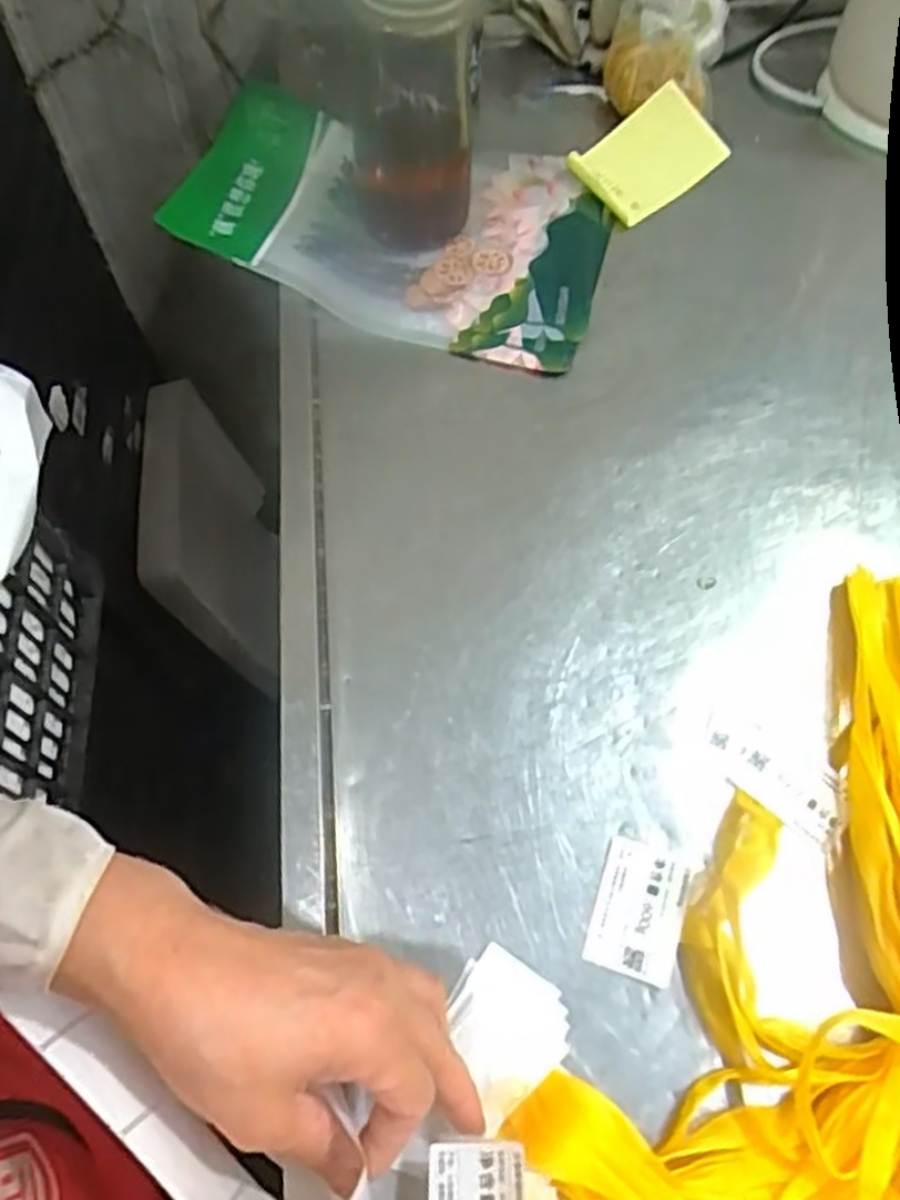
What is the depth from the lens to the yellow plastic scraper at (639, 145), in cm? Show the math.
Edge pixels: (595, 197), (704, 117)
Physical size parallel to the image plane ≈ 10.7 cm
Size in the image = √((704 - 595)² + (197 - 117)²) = 135 px
Focal length ≈ 820 px
Depth = focal length · physical size / size in the image = 820 · 10.7 / 135 = 65.0 cm
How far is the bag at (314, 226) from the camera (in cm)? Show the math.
Edge pixels: (158, 208), (590, 315)
Physical size parallel to the image plane ≈ 33.0 cm
Size in the image = √((590 - 158)² + (315 - 208)²) = 445 px
Depth = focal length · physical size / size in the image = 820 · 33.0 / 445 = 60.8 cm
